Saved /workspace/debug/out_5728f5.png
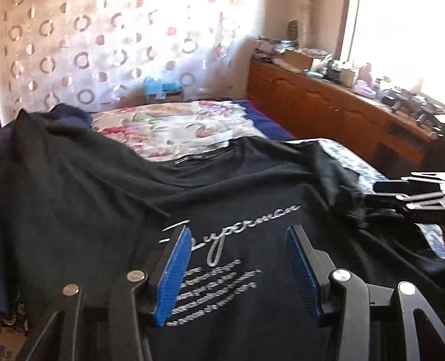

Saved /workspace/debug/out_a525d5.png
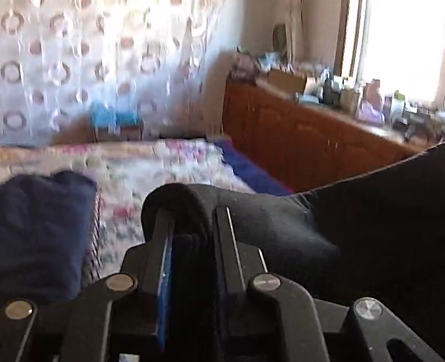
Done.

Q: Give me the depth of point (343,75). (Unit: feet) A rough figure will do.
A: around 7 ft
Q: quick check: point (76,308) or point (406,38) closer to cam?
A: point (76,308)
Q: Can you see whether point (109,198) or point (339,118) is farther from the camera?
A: point (339,118)
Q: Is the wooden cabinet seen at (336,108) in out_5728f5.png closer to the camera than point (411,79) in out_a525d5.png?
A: yes
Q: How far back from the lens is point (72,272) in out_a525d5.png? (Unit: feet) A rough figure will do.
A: around 1 ft
